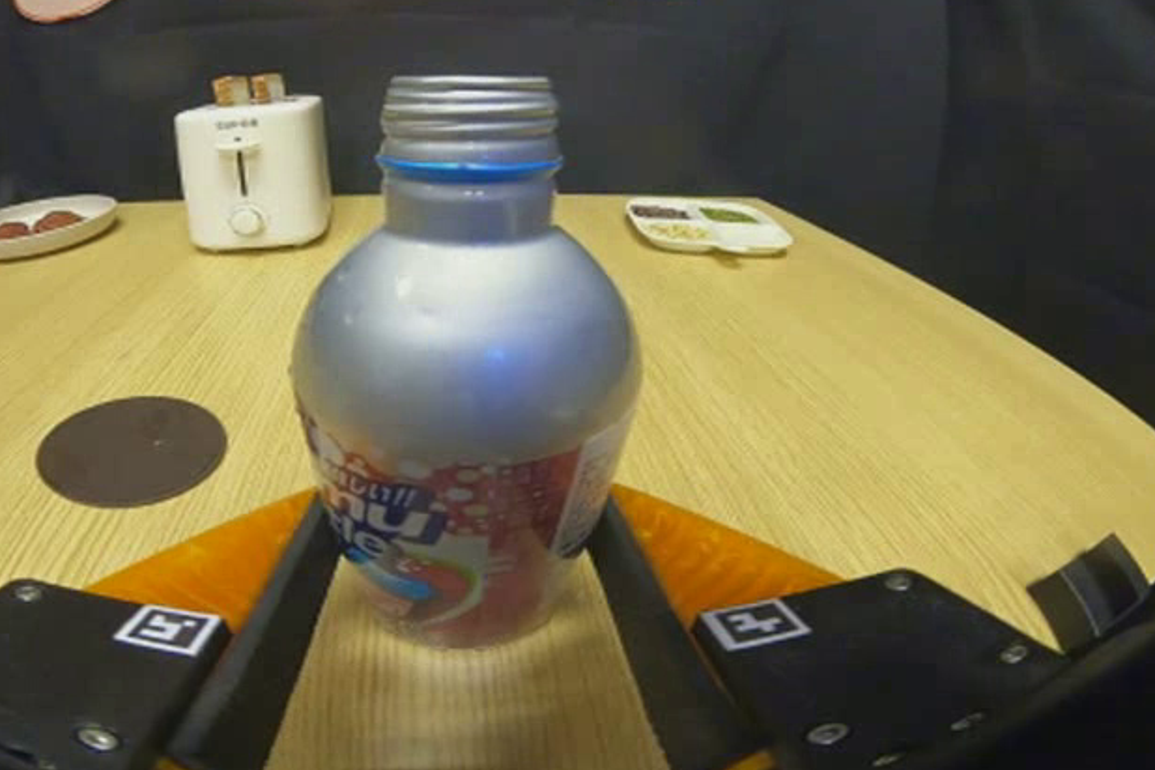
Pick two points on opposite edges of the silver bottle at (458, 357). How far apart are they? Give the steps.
Real size ≈ 5.8 cm
Endpoints: (295, 407), (628, 306)
Size in pixels = √((628 - 295)² + (407 - 306)²) = 348 px
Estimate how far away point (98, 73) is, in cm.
64.6
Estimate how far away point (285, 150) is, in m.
0.459
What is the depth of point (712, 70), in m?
0.704
